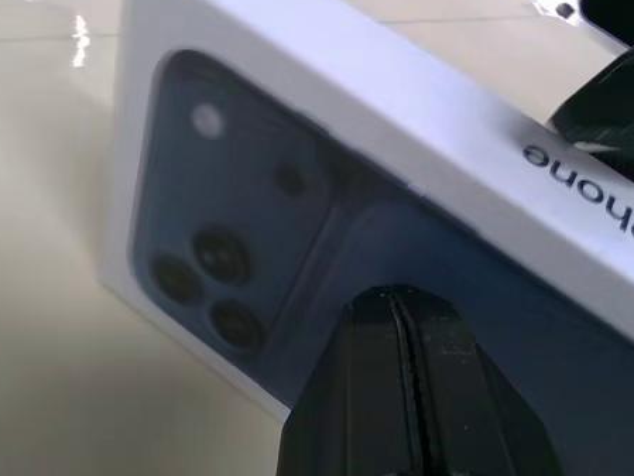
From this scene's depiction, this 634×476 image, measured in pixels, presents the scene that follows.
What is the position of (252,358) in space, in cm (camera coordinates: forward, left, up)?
(13.2, 1.5, -2.9)

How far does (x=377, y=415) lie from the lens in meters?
0.062

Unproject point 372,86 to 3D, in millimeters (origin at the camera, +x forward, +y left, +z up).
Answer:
(90, -9, 24)

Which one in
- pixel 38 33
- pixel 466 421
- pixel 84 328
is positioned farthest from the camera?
pixel 38 33

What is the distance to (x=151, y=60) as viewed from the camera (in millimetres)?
103

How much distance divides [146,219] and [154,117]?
2.6 centimetres

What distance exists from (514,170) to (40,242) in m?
0.123

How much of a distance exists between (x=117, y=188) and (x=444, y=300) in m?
0.076

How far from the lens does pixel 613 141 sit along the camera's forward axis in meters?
0.095

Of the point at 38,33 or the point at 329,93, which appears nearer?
the point at 329,93

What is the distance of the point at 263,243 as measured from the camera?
0.365 feet

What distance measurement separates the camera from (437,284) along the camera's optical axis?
9.6cm

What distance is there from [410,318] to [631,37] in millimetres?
127

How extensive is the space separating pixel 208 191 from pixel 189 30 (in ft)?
0.099

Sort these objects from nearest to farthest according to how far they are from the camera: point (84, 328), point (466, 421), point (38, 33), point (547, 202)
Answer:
point (466, 421)
point (547, 202)
point (84, 328)
point (38, 33)

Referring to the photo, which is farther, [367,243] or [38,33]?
[38,33]

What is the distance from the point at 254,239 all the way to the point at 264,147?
2.1 cm

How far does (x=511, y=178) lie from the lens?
8.7 cm

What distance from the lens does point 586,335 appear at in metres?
0.086

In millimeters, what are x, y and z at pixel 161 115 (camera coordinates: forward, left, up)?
(108, 30, 23)

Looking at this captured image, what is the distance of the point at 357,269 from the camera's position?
10.3 cm

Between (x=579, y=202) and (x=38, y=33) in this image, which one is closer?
(x=579, y=202)

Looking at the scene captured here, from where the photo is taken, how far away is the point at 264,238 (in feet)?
0.363
